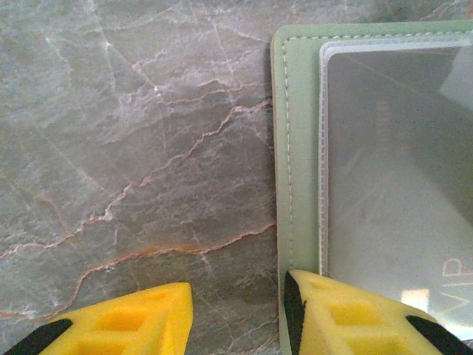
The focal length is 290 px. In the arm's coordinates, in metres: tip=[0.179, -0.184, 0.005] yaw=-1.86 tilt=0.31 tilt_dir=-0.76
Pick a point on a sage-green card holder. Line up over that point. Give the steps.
Sage-green card holder: at (329, 81)
Going straight down, the gripper lands at: (236, 284)
Offset right in the image ~ 0.027 m
Offset up in the image ~ 0.062 m
Image right, in the arm's axes = (cos(yaw), sin(yaw)) = (cos(-1.86), sin(-1.86)) = (-0.285, -0.958)
Image up, in the arm's axes = (-sin(yaw), cos(yaw)) = (0.958, -0.285)
Move = offset right * image right + offset up * image up = 0.027 * (-0.285, -0.958) + 0.062 * (0.958, -0.285) = (0.052, -0.044) m
New position = tip + move = (0.179, -0.184) + (0.052, -0.044) = (0.231, -0.228) m
Length of the move = sqrt(0.052**2 + (-0.044)**2) = 0.068 m
Lined up before moving (within 0.02 m)? 0.068 >= 0.02, so no
